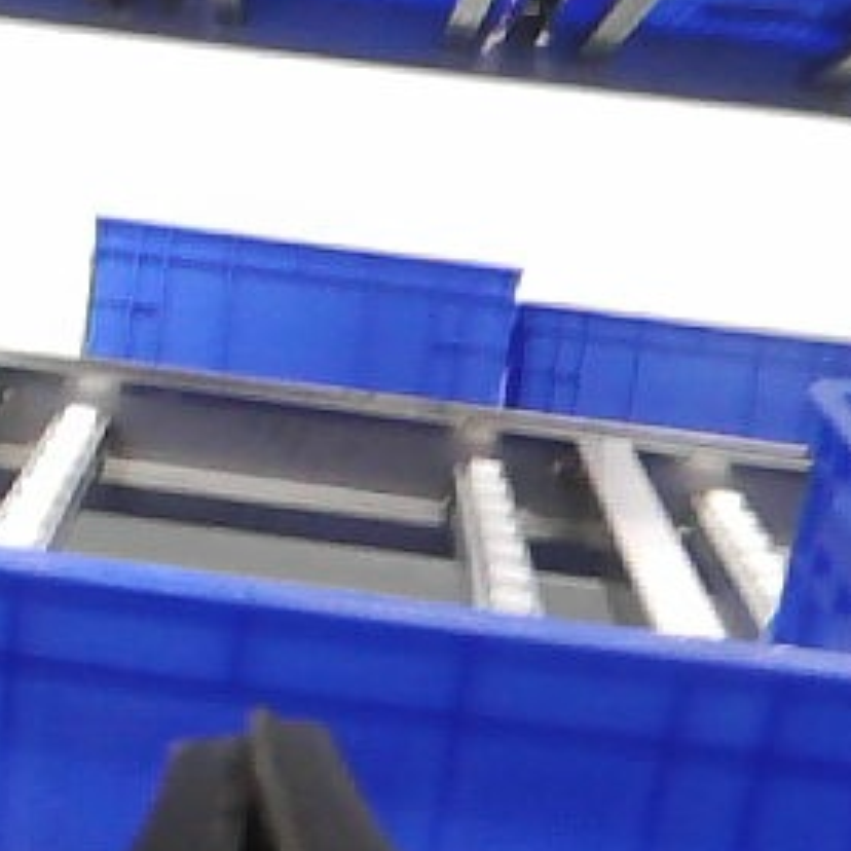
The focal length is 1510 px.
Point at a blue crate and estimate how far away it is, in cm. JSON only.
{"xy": [186, 297], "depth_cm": 121.8}
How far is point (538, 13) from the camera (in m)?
1.428
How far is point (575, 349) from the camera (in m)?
1.373
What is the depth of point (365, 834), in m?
0.096
